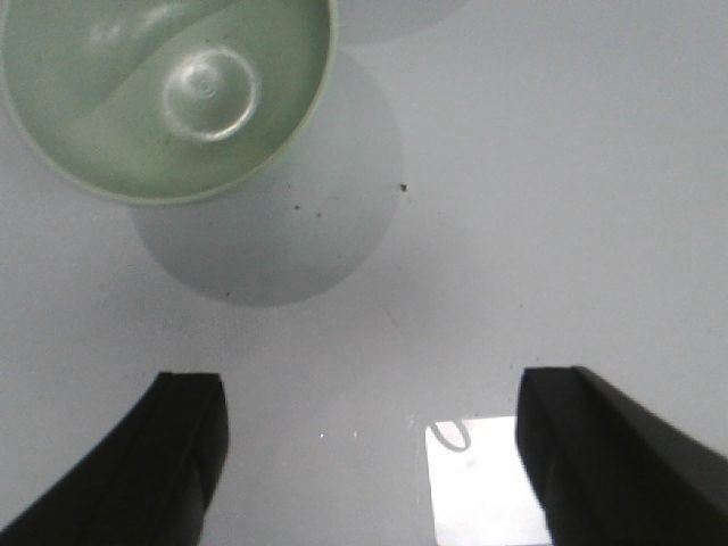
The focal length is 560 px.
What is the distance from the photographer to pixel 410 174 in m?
0.277

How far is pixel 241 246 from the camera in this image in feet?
0.905

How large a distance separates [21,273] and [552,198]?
26.2 cm

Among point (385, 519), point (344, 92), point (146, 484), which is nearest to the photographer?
point (146, 484)

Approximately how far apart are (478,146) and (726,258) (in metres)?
0.128

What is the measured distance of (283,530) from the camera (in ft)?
0.855

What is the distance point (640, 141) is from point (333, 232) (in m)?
0.157

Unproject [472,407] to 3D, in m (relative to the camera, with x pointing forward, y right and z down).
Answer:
(0.264, 0.053, 0.069)

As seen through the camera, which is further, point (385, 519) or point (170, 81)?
point (170, 81)

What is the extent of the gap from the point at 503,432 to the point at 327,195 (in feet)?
0.461

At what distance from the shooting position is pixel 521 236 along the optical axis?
0.892 ft

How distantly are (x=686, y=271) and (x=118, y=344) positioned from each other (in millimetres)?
273

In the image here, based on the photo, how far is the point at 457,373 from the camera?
266 mm

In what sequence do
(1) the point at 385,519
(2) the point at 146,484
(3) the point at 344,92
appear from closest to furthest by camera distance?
(2) the point at 146,484 → (1) the point at 385,519 → (3) the point at 344,92

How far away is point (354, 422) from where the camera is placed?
0.869ft

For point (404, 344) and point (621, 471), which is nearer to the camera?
point (621, 471)

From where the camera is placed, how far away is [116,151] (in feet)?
0.860

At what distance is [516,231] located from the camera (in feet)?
0.893

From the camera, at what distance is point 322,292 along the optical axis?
27.2 cm

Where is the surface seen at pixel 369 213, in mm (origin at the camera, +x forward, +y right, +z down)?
(276, 4, -23)

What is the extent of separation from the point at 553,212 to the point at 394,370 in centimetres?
10.9

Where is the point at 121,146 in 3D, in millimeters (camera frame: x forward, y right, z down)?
(269, -114, -54)

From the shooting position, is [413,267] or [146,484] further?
[413,267]
